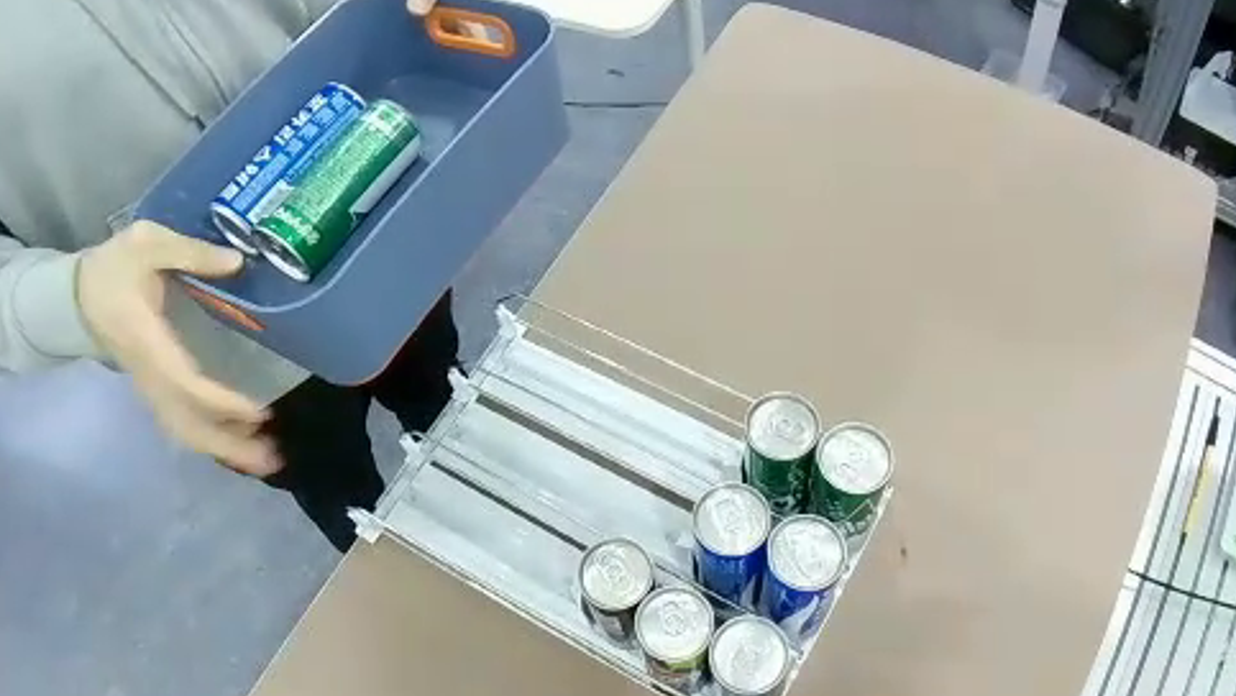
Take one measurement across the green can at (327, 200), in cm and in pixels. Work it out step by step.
Actual size ≈ 13.8 cm
Endpoints: (273, 265), (404, 111)
Size in the image = sqrt((404 - 273)^2 + (265 - 111)^2) = 202 px
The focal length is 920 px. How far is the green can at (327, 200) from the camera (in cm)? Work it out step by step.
Depth = focal length * actual size / size in the image = 920 * 13.8 / 202 = 62.9 cm
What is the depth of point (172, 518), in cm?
190.1
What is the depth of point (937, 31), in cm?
207.0
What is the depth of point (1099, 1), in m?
1.97
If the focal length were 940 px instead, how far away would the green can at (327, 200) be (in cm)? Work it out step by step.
Depth = focal length * actual size / size in the image = 940 * 13.8 / 202 = 64.2 cm
